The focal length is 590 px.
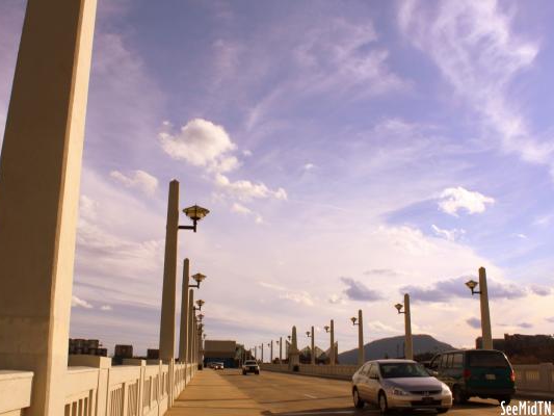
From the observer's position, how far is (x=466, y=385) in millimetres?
19670

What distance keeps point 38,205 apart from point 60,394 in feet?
5.13

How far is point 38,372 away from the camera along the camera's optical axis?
179 inches

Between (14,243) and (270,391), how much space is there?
87.3 ft

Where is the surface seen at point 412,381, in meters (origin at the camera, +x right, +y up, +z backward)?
(3.72, -4.76, -16.35)

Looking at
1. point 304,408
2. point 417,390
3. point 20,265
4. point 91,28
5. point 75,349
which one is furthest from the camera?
point 75,349

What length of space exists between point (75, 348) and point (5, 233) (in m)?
25.5

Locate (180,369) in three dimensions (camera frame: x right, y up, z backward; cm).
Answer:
(-454, -759, -2771)

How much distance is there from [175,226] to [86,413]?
15.8 meters

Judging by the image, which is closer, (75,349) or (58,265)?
(58,265)

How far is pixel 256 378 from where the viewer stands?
54.4 m

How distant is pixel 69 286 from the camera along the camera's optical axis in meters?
5.30

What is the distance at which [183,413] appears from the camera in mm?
17736

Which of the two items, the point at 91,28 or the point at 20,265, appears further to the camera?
the point at 91,28

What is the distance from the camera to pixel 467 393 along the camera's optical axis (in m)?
19.7

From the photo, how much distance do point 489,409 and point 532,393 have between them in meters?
6.98

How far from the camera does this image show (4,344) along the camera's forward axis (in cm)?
467

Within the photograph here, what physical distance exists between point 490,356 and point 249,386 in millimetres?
19426

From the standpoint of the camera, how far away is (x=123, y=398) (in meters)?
8.83

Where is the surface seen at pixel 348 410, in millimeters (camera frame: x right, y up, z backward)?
(2216, -6253, -18336)

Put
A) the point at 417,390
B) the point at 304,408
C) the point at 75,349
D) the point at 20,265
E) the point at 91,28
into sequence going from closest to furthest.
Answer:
the point at 20,265
the point at 91,28
the point at 417,390
the point at 304,408
the point at 75,349

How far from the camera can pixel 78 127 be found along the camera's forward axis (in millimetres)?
5447
